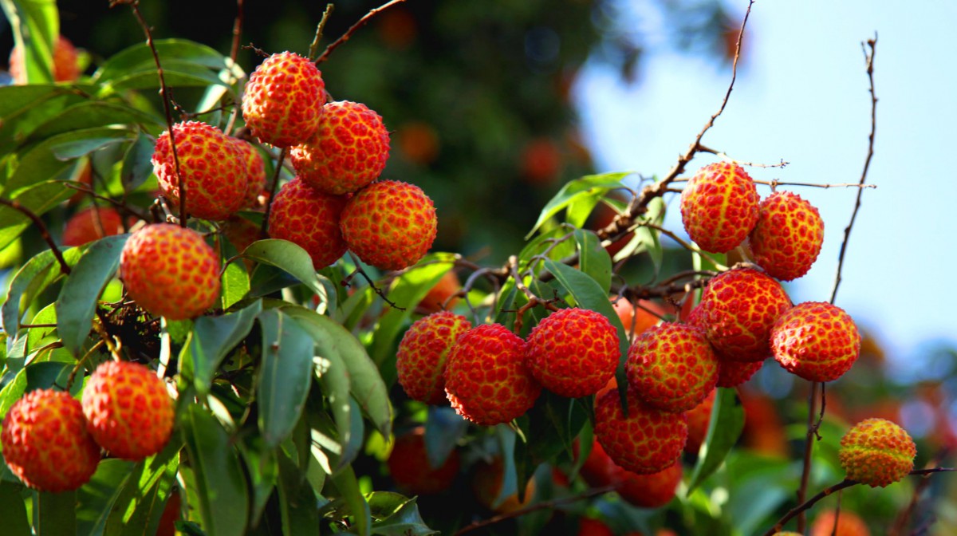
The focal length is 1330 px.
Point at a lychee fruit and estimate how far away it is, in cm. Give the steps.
Pixel: (343, 149)
Edge pixels: (305, 182), (380, 116)
Size in the image = sqrt((380 - 305)^2 + (182 - 116)^2) = 100 px
True size ≈ 3.3 cm
Depth = focal length * true size / size in the image = 1330 * 3.3 / 100 = 43.9 cm
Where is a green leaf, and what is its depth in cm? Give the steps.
Pixel: (86, 290)
Edge pixels: (63, 346), (110, 236)
Size in the image = sqrt((110 - 63)^2 + (346 - 236)^2) = 120 px
True size ≈ 3.6 cm
Depth = focal length * true size / size in the image = 1330 * 3.6 / 120 = 39.9 cm
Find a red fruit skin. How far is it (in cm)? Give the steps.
Pixel: (490, 376)
Edge pixels: (475, 326), (502, 422)
Size in the image = sqrt((502 - 475)^2 + (422 - 326)^2) = 100 px
True size ≈ 3.3 cm
Depth = focal length * true size / size in the image = 1330 * 3.3 / 100 = 43.9 cm
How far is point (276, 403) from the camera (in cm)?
37.2
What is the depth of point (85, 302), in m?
0.397
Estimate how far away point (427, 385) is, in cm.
47.0
